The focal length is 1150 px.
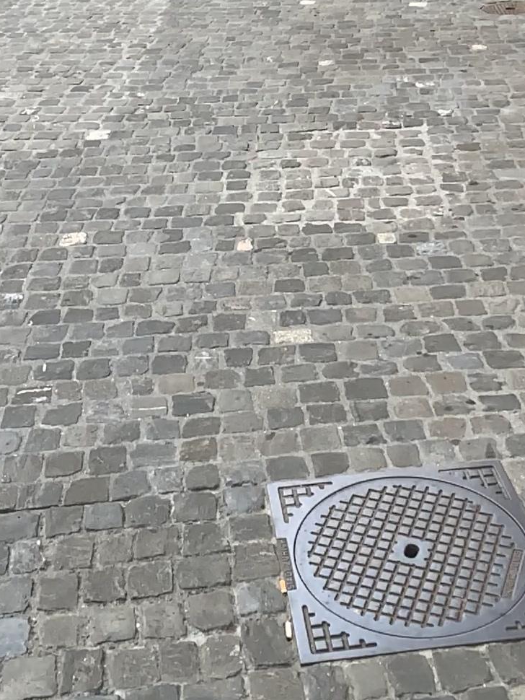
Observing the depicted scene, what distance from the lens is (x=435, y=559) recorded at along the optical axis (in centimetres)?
234

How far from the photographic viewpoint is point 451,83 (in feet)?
15.9

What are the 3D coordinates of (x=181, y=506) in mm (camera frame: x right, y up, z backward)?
(-176, -335, -2534)

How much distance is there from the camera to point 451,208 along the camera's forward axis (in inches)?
149

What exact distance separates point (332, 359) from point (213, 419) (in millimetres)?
394

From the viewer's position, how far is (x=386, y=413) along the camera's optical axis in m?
2.80

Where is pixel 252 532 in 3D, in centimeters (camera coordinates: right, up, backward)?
(-2, -38, -245)

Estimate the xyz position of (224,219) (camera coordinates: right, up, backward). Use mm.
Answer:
(-126, 437, -3827)

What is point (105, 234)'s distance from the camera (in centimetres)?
377

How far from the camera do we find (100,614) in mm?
2251

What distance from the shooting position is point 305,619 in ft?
7.26

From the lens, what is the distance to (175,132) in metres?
4.55

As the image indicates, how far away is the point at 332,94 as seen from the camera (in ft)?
15.8
